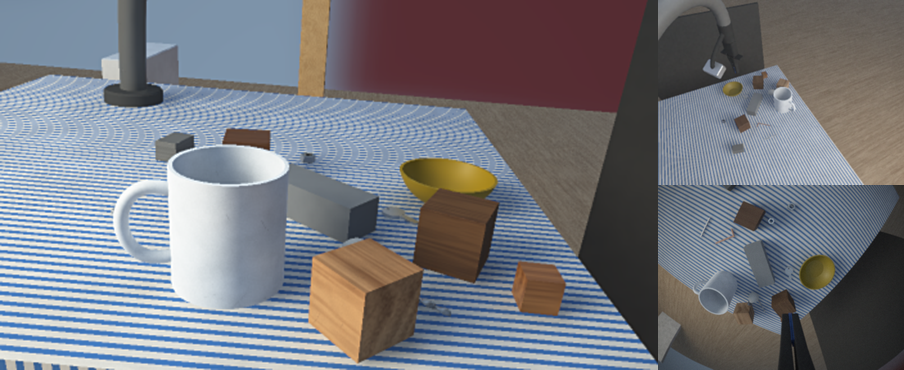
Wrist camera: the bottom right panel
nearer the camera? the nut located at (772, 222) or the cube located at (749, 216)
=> cube
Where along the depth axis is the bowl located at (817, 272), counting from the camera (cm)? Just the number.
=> 32.9
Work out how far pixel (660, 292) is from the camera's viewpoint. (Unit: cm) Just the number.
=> 126.7
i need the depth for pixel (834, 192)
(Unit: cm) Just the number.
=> 22.9
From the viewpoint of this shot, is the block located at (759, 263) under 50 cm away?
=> yes
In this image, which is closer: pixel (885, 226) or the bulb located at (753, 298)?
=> bulb located at (753, 298)
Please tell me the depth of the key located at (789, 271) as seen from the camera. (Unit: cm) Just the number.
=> 32.4
